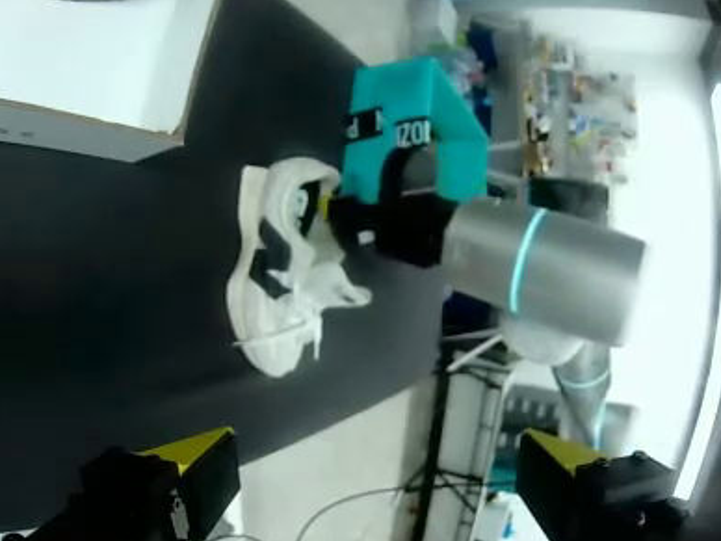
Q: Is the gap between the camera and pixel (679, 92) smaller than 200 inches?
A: Yes.
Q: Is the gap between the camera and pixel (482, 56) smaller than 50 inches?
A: No.
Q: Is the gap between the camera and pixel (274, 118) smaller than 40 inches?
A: Yes.
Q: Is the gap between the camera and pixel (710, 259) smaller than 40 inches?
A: No.
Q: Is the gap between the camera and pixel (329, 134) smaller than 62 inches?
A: Yes.
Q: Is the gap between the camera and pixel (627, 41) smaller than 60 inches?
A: No.
